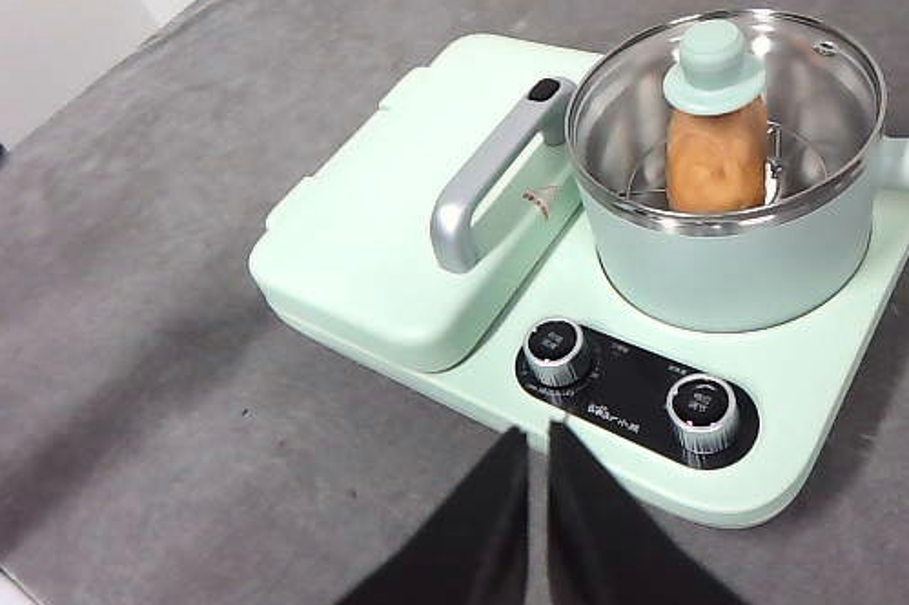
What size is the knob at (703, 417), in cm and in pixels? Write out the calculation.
Actual size ≈ 3.7 cm
Edges: (703, 374), (703, 452)
Size in the image = 452 - 374 = 78 px
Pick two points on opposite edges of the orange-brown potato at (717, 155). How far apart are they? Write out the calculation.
Actual size ≈ 4.8 cm
Edges: (667, 155), (766, 155)
Size in the image = 766 - 667 = 99 px
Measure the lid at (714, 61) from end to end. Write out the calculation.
Actual size ≈ 4.6 cm
Edges: (714, 19), (714, 113)
Size in the image = 113 - 19 = 94 px
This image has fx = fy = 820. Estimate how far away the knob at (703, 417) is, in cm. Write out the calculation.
Distance from the camera = focal length * actual size / size in the image = 820 * 3.7 / 78 = 38.9 cm
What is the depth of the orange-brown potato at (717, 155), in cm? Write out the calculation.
Distance from the camera = focal length * actual size / size in the image = 820 * 4.8 / 99 = 39.8 cm
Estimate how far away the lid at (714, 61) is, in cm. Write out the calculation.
Distance from the camera = focal length * actual size / size in the image = 820 * 4.6 / 94 = 40.1 cm
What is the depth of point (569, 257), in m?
0.491
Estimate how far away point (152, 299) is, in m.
0.641
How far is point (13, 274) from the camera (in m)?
0.704
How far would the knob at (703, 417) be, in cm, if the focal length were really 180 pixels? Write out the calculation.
Distance from the camera = focal length * actual size / size in the image = 180 * 3.7 / 78 = 8.5 cm
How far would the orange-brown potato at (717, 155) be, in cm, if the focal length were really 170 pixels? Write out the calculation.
Distance from the camera = focal length * actual size / size in the image = 170 * 4.8 / 99 = 8.2 cm
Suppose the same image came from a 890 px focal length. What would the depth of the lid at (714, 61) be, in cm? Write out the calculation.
Distance from the camera = focal length * actual size / size in the image = 890 * 4.6 / 94 = 43.6 cm
